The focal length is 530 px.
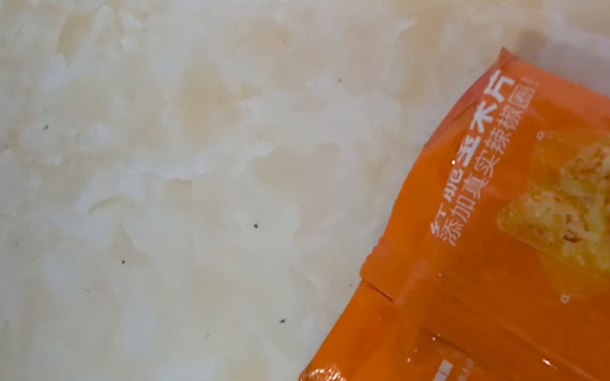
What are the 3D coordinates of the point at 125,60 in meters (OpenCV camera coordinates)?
(-0.064, -0.045, 0.234)

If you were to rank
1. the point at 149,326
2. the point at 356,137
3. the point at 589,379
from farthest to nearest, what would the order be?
the point at 149,326 → the point at 356,137 → the point at 589,379

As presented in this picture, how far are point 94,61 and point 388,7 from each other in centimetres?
12.2

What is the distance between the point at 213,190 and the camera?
0.659 ft

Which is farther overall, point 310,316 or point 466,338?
point 310,316

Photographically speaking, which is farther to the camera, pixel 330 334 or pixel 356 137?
pixel 356 137

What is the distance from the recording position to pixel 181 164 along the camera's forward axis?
21.0cm

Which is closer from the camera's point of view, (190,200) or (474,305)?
(474,305)

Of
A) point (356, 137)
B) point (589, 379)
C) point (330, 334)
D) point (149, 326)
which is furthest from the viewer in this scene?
point (149, 326)

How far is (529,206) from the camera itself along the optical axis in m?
0.13

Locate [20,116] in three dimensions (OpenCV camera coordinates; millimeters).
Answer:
(-109, -26, 252)

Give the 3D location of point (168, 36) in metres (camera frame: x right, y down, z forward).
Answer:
(-0.048, -0.053, 0.227)

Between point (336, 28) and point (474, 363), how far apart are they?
0.389 feet

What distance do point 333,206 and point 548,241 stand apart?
0.244 ft

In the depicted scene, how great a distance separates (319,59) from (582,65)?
0.290 feet

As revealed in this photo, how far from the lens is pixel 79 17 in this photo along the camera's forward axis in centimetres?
25.0

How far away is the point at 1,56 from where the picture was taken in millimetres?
266

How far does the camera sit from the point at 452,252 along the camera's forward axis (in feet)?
0.45

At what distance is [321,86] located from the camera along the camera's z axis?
0.19 m

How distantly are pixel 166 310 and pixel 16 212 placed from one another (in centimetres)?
8.1

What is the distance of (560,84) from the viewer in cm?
13.6

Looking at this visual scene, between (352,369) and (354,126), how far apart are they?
76 mm

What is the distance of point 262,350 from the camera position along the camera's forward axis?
177 mm
